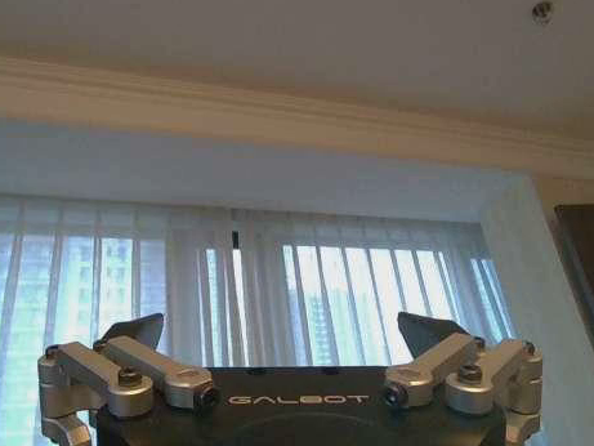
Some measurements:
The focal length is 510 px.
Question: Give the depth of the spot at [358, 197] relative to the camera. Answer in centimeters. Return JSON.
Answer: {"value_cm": 276}

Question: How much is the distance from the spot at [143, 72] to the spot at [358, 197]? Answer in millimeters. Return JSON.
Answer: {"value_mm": 1319}

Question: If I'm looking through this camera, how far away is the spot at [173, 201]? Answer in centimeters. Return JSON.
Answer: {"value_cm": 258}

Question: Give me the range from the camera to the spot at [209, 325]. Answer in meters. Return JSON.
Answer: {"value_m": 2.65}

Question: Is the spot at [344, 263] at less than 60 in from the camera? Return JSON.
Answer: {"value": false}

